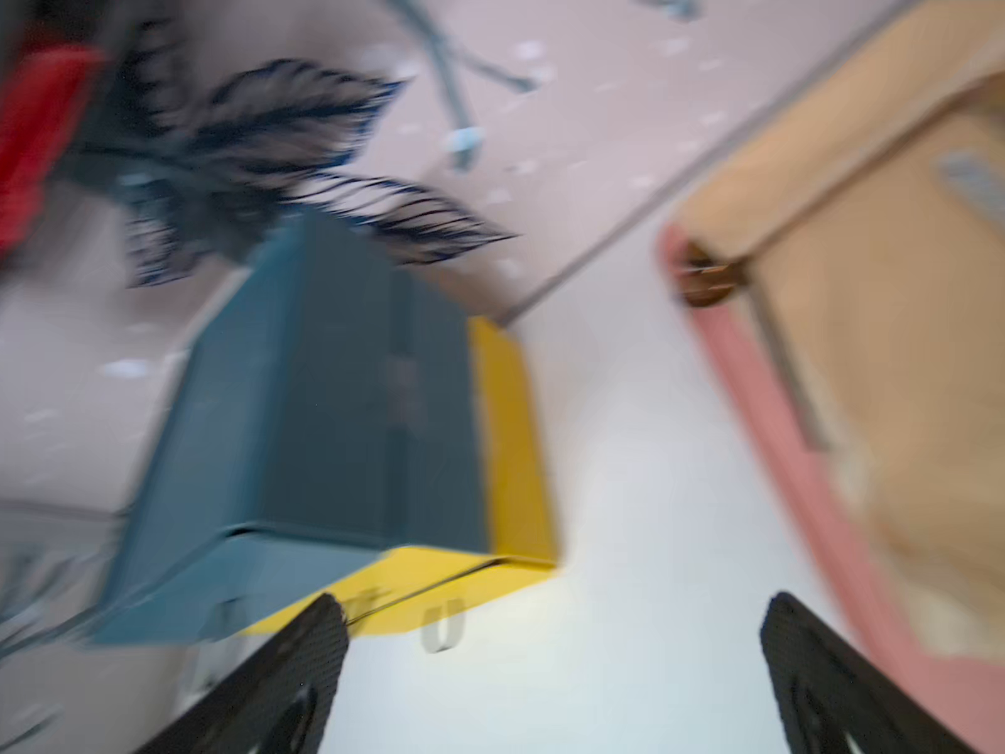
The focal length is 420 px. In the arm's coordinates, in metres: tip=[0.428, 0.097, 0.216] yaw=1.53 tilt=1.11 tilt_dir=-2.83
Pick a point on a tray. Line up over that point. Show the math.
Tray: pixel (792, 424)
Where the gripper would land: (759, 633)
Error right in the picture: about 0.045 m
Error up in the picture: about 0.104 m
Picture right, in the arm's axes = (cos(yaw), sin(yaw)) = (cos(1.53), sin(1.53)) = (0.041, 0.999)
Picture up, in the arm's axes = (-sin(yaw), cos(yaw)) = (-0.999, 0.041)
Move = error right * picture right + error up * picture up = 0.045 * (0.041, 0.999) + 0.104 * (-0.999, 0.041) = (-0.102, 0.049) m
Target = tip + move = (0.428, 0.097) + (-0.102, 0.049) = (0.326, 0.146) m
Distance to move = sqrt((-0.102)^2 + 0.049^2) = 0.113 m
Already lined up (within 0.02 m)? 0.113 >= 0.02, so no
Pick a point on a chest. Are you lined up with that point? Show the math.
Chest: pixel (350, 404)
Where the gripper would land: (759, 633)
Error right in the picture: about -0.145 m
Error up in the picture: about 0.097 m
Picture right, in the arm's axes = (cos(yaw), sin(yaw)) = (cos(1.53), sin(1.53)) = (0.041, 0.999)
Picture up, in the arm's axes = (-sin(yaw), cos(yaw)) = (-0.999, 0.041)
Move = error right * picture right + error up * picture up = -0.145 * (0.041, 0.999) + 0.097 * (-0.999, 0.041) = (-0.103, -0.141) m
Target = tip + move = (0.428, 0.097) + (-0.103, -0.141) = (0.325, -0.044) m
Distance to move = sqrt((-0.103)^2 + (-0.141)^2) = 0.175 m
Lined up (within 0.02 m)? 0.175 >= 0.02, so no
